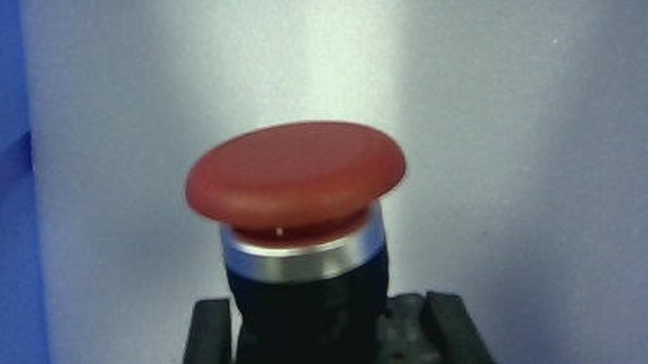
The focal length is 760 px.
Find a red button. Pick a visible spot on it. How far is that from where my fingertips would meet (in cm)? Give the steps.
Where the fingertips would meet: pixel (326, 343), depth: about 16.0 cm
Red button: pixel (297, 179), depth: about 13.6 cm
Forward = object depth - fingertip depth = 13.6 - 16.0 = -2.4 cm
Right of the fingertips: about -0.7 cm
Down from the fingertips: about -3.8 cm
Distance = sqrt(forward^2 + right^2 + down^2) = sqrt((-2.4)^2 + (-0.7)^2 + (-3.8)^2) = 4.5 cm
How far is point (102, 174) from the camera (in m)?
0.205
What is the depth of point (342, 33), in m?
0.199
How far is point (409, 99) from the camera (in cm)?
20.2
